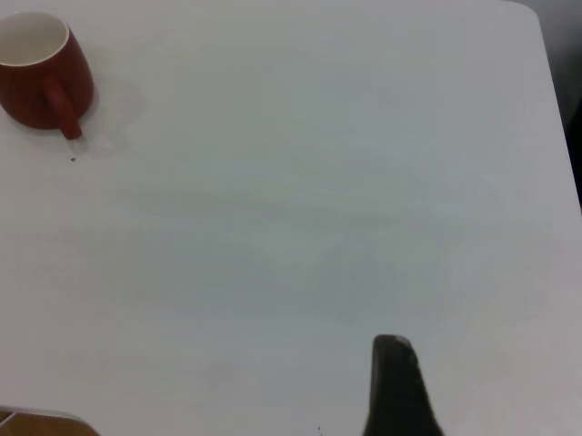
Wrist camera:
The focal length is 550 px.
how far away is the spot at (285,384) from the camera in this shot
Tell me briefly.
45.8 cm from the camera.
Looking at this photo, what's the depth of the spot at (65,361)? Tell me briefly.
The depth is 46.0 cm.
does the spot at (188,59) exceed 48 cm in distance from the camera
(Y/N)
Y
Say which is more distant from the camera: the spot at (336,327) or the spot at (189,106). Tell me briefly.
That's the spot at (189,106).
